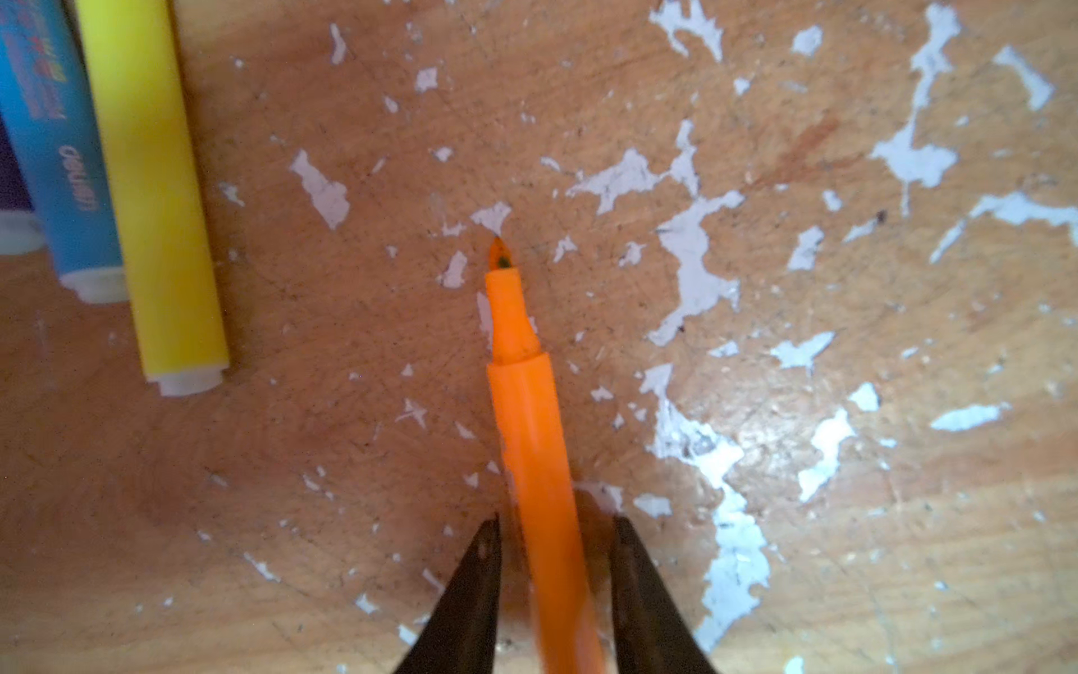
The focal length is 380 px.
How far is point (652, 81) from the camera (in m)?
0.089
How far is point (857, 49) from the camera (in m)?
0.085
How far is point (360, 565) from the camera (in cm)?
10.4
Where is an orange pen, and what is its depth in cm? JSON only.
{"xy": [518, 370], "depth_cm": 8.4}
